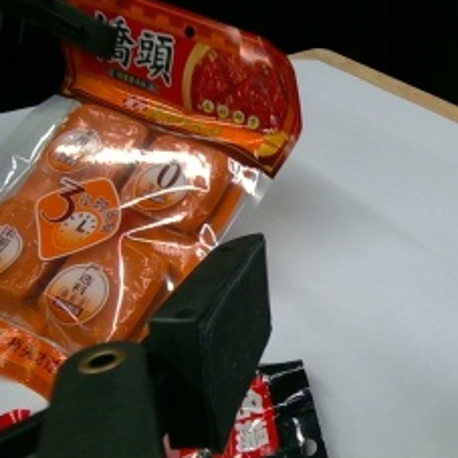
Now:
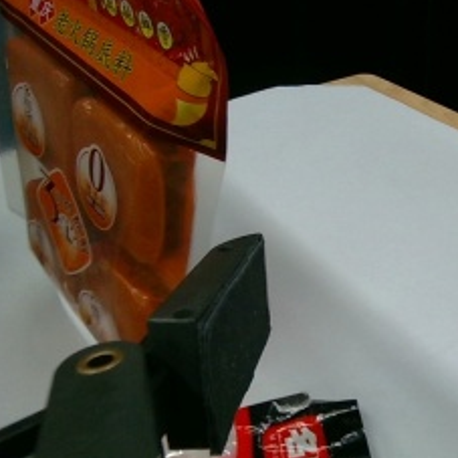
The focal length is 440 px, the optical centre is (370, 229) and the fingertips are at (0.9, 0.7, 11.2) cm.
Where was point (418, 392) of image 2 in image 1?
[365, 351]
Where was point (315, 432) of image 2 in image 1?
[261, 394]
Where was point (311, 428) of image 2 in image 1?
[257, 390]
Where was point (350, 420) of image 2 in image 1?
[295, 380]
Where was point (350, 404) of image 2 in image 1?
[295, 364]
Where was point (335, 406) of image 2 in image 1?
[281, 367]
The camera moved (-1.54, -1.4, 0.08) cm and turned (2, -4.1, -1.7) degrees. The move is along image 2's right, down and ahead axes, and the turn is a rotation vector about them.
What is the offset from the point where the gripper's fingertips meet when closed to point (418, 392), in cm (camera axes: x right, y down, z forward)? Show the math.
Same point in image 1: (365, 351)
Lens distortion: small
Without the rotation = (365, 351) rotated by (-2, 4.1, 1.7) degrees = (393, 368)
Disparity in x = 393 - 418 = -25 px
Pixels from centre = 393 - 370 = 23 px
Depth = (focal length * move right - pixels from centre * move ahead) / disparity = (440 * (-1.54) - 23 * 0.08) / (-25) = (-677.6 - 1.84) / (-25) = -679.44 / (-25) = 27.2 cm
Right of the camera = (x - centre x) * depth / focal length = (418 - 370) * 27.2 / 440 = 3.0 cm
Down from the camera = (y - centre y) * depth / focal length = (392 - 229) * 27.2 / 440 = 10.1 cm
From the fingertips = (right, down, depth) - fingertips = (3.0, 10.1, 27.2) - (0.9, 0.7, 11.2) = (2.1, 9.4, 16.0) cm
If I closed now, would that point be between the fingertips? no
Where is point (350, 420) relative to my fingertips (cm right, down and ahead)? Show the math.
Same point in image 1: (295, 380)
Lens distortion: small
Without the rotation = (295, 380) rotated by (-2, 4.1, 1.7) degrees = (322, 394)
Disparity in x = 322 - 350 = -28 px
Pixels from centre = 322 - 370 = -48 px
Depth = (focal length * move right - pixels from centre * move ahead) / disparity = (440 * (-1.54) - (-48) * 0.08) / (-28) = (-677.6 - (-3.84)) / (-28) = -673.76 / (-28) = 24.1 cm
Right of the camera = (x - centre x) * depth / focal length = (350 - 370) * 24.1 / 440 = -1.1 cm
Down from the camera = (y - centre y) * depth / focal length = (420 - 229) * 24.1 / 440 = 10.5 cm
From the fingertips = (right, down, depth) - fingertips = (-1.1, 10.5, 24.1) - (0.9, 0.7, 11.2) = (-2.0, 9.8, 12.9) cm
If I closed now, would that point be between the fingertips? no
